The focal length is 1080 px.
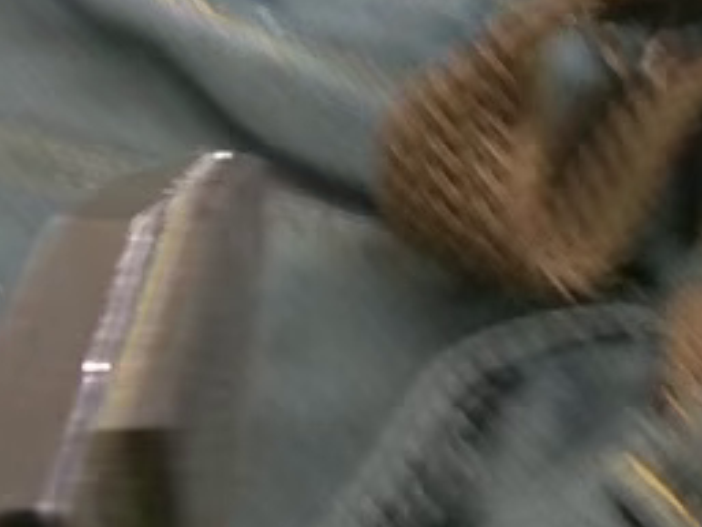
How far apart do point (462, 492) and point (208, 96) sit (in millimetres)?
89

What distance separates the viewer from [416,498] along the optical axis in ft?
0.542

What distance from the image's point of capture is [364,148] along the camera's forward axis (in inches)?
7.86

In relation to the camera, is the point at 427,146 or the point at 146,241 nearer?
the point at 146,241

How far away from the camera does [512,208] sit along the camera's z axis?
0.582 feet

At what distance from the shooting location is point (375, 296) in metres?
0.185

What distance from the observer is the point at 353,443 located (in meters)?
0.170

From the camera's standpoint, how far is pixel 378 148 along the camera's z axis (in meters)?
0.200

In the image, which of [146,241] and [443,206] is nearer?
[146,241]

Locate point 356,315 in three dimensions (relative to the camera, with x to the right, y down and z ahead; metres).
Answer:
(0.001, 0.008, 0.183)

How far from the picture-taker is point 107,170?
0.194 metres

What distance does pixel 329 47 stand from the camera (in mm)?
214

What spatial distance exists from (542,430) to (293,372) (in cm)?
4.1

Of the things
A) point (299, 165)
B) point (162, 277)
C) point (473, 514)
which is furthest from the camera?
point (299, 165)

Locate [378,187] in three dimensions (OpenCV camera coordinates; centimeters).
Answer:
(0.5, -1.4, 19.0)

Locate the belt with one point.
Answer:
[599, 118]

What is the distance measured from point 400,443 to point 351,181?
5.1 cm
